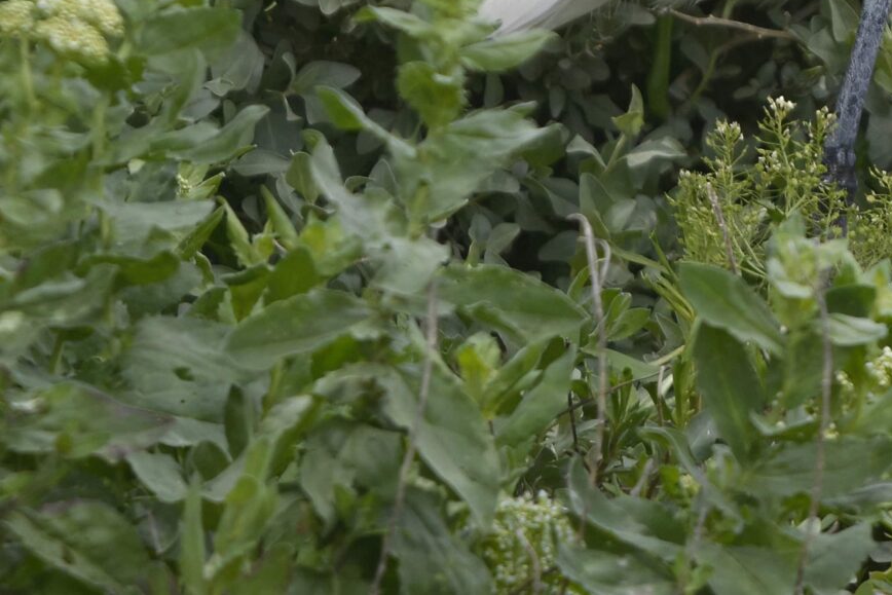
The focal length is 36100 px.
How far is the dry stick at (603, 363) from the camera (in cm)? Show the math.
Edge pixels: (589, 220), (601, 477)
True size ≈ 8.2 cm
Apparent size = √((601 − 589)² + (477 − 220)²) = 257 px
Distance = focal length × true size ÷ apparent size = 36100 × 8.2 ÷ 257 = 1151.8 cm
